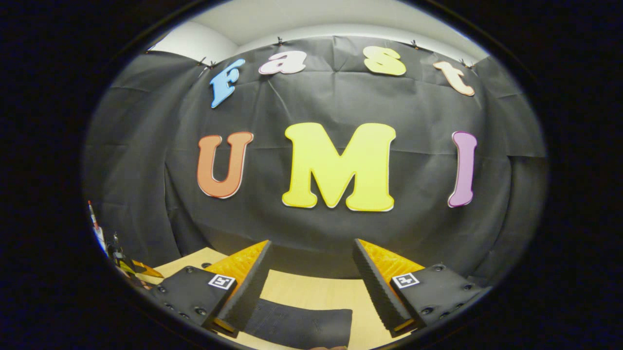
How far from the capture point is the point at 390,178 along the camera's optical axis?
17.04 inches

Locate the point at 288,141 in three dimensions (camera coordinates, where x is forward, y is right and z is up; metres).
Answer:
(0.510, -0.079, 0.147)

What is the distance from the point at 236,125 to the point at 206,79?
53.1cm

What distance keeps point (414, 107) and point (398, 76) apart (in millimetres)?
188

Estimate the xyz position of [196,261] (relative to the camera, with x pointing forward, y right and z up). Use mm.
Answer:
(487, -552, -446)

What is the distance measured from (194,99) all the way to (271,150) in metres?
0.646

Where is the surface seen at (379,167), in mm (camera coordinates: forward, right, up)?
(441, 204, 39)

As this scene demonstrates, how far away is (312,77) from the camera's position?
19.86 inches

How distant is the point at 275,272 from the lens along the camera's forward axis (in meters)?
0.552

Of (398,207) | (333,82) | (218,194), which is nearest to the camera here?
(398,207)

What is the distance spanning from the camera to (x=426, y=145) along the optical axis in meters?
0.409

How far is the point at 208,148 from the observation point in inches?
22.77

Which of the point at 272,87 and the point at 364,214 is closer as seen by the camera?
the point at 364,214

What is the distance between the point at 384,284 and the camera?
6.4 cm

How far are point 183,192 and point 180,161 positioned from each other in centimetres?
18.0

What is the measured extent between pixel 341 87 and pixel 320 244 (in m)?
0.645

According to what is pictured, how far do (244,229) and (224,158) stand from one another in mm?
338

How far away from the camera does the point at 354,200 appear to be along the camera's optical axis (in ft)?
1.490

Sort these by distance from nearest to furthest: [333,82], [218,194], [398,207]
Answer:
[398,207] → [333,82] → [218,194]

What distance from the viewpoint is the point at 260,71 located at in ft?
1.776

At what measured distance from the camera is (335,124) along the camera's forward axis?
1.565ft

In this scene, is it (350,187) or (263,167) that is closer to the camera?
(350,187)

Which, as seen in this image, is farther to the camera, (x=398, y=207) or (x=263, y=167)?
(x=263, y=167)
